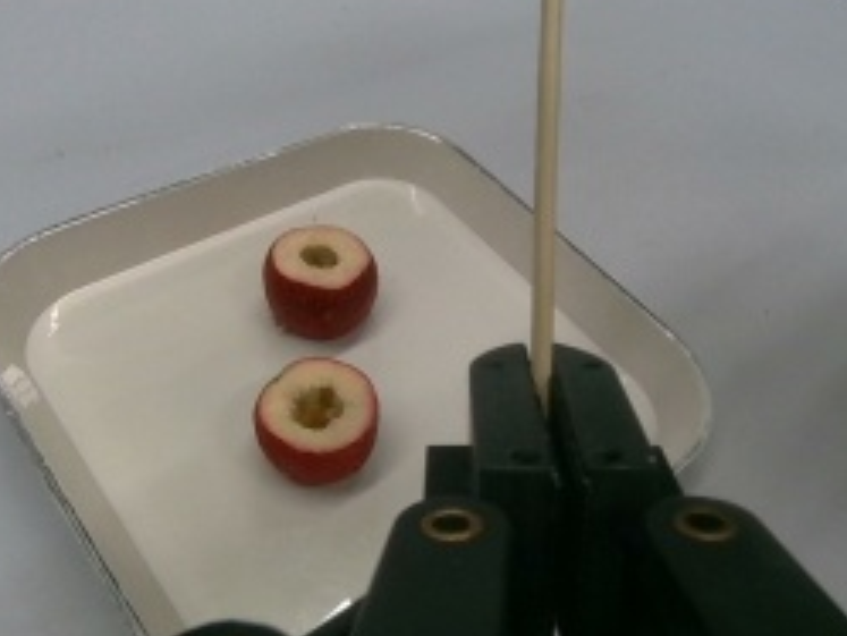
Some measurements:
Cropping away the half of the image without the part of the tray at (130, 348), which half would be kept, left or right?
A: right
B: left
B
Is the tray at (130, 348) less or more of a hazard to an arm working on the left side of the view than to one on the right?
A: more
B: less
A
